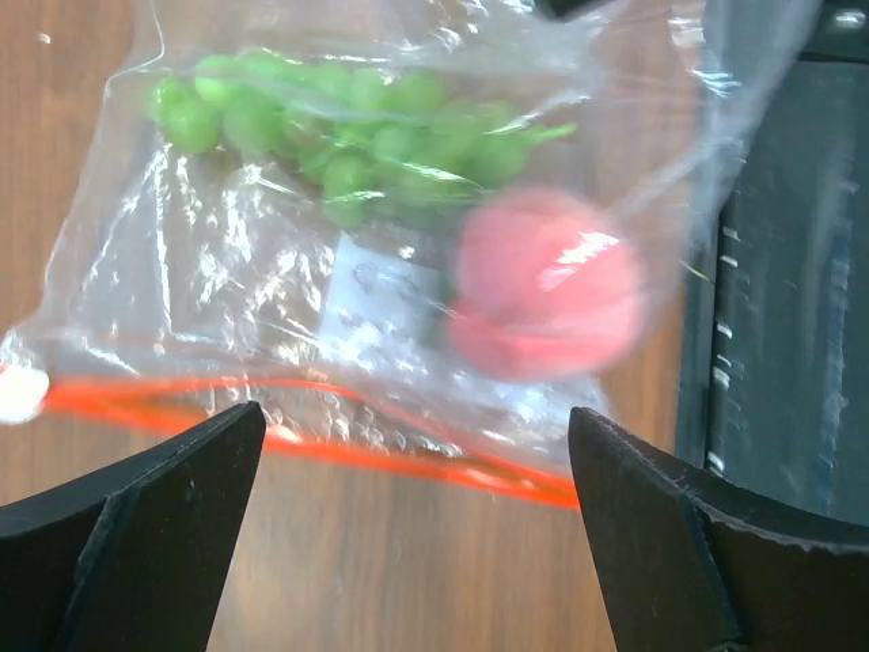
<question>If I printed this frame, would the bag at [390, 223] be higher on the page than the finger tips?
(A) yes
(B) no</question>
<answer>(A) yes</answer>
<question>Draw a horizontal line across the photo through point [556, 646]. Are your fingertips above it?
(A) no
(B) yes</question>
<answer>(B) yes</answer>
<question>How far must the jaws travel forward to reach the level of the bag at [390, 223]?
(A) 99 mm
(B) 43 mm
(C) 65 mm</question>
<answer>(A) 99 mm</answer>
